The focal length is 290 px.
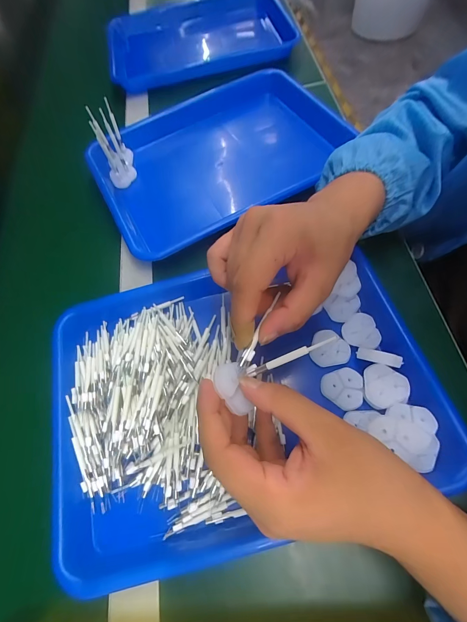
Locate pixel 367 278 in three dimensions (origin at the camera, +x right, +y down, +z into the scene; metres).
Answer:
(0.134, -0.030, 0.298)

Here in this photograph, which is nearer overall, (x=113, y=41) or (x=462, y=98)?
(x=462, y=98)

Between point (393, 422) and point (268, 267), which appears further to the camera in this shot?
point (393, 422)

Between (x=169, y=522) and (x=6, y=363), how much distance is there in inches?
27.20

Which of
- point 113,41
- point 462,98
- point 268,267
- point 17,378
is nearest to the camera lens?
point 268,267

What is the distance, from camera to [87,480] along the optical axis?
23.2 centimetres

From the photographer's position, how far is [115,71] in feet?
2.21

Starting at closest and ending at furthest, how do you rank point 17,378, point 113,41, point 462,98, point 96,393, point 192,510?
point 192,510 < point 96,393 < point 462,98 < point 113,41 < point 17,378

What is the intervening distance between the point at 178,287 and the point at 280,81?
407mm

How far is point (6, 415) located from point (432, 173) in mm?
926

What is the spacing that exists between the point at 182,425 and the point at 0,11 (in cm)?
233.5

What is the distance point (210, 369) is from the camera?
10.75 inches

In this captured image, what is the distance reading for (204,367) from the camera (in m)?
0.27

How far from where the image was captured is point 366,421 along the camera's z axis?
24.1 cm

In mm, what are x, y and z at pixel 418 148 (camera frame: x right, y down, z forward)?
(170, -147, 283)

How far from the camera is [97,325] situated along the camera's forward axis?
31.0cm

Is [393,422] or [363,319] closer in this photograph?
[393,422]

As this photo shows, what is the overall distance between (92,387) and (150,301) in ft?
0.34

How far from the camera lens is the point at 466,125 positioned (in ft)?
0.93

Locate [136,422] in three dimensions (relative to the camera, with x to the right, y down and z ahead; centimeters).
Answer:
(-8.3, 9.6, 23.3)

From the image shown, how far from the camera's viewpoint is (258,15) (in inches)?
25.89

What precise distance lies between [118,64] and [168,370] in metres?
0.72

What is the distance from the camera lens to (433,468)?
0.724 ft
